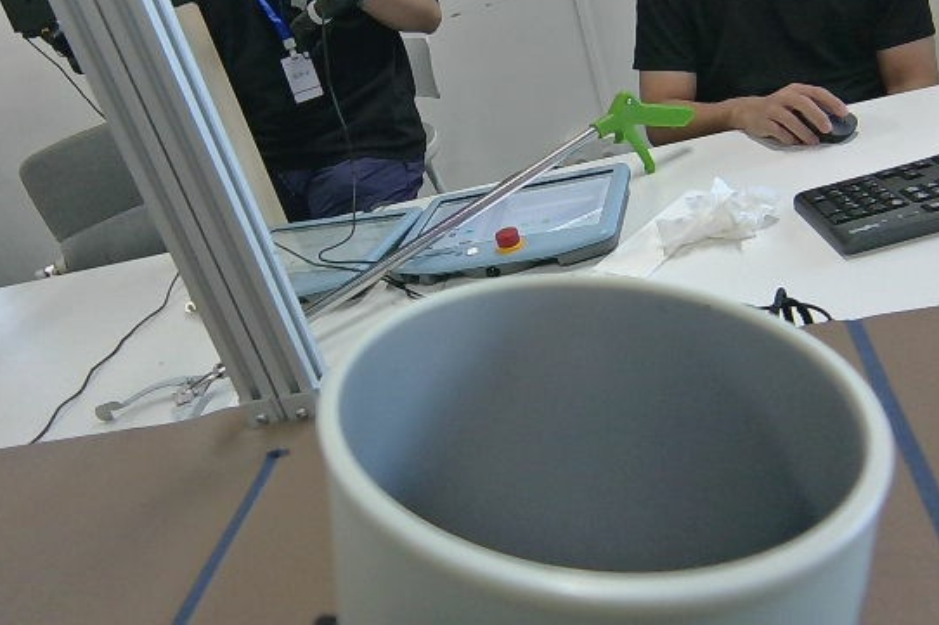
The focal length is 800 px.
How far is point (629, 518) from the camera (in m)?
0.161
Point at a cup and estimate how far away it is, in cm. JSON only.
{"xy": [560, 451], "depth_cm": 15.9}
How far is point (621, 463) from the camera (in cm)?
15.9
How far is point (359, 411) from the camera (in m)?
0.135
